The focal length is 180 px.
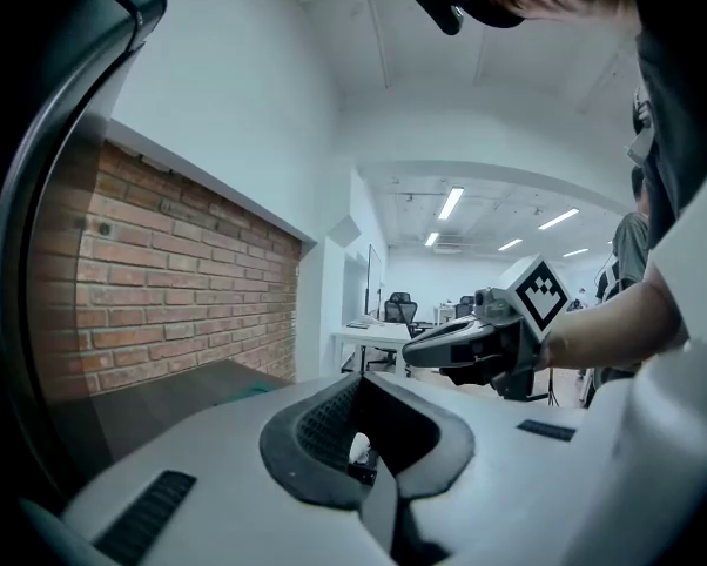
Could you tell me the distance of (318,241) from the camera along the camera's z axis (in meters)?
1.22

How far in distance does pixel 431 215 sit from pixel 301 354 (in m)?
4.23

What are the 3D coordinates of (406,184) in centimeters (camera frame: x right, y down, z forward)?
(97.4, -181.6, 295.3)

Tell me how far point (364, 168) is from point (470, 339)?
1618 millimetres

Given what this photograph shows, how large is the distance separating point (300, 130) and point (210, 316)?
1108 mm

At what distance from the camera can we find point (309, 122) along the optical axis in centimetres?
93.9

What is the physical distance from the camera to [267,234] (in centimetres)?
91.5

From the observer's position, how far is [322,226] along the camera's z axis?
3.981 ft

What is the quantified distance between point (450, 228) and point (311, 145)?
4776 mm

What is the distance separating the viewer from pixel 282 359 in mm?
1059

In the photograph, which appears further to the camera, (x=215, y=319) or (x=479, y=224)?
(x=479, y=224)

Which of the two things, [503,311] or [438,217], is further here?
[438,217]

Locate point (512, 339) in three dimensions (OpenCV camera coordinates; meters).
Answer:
(0.159, 0.057, 0.136)

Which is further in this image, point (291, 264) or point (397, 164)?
point (397, 164)

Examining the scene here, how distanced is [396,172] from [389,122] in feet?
1.63

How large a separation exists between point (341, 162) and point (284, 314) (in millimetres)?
1198

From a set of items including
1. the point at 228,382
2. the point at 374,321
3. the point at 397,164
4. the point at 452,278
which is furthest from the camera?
the point at 452,278

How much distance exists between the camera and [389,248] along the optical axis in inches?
205.08

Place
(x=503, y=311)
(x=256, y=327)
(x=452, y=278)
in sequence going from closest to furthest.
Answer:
(x=503, y=311) → (x=256, y=327) → (x=452, y=278)

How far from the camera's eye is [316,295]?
1.20m

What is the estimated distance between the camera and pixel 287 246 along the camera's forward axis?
43.20 inches

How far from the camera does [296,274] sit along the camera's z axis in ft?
4.00

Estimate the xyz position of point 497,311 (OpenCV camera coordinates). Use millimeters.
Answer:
(156, 31, 159)
